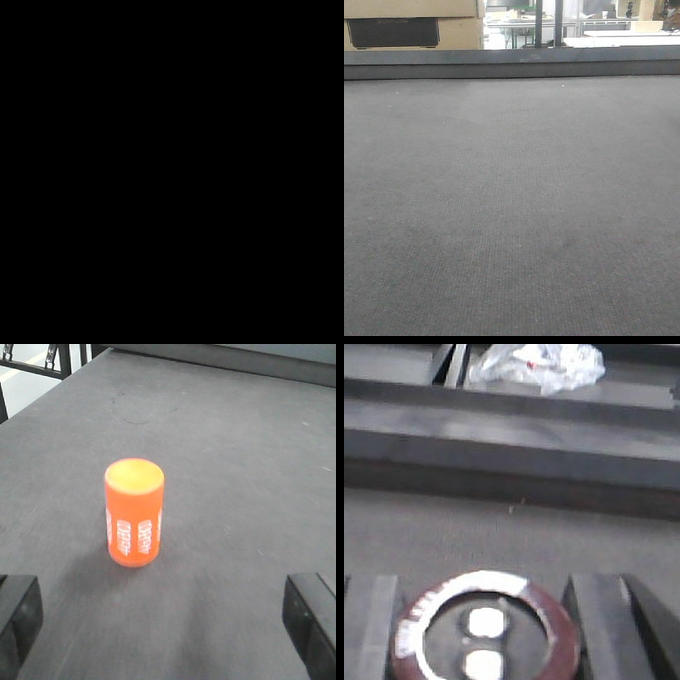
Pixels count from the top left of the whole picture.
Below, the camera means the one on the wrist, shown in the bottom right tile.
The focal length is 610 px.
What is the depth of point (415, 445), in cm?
69.1
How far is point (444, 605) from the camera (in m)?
0.10
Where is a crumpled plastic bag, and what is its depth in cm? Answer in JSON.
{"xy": [536, 360], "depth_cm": 141.4}
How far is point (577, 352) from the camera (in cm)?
145.8
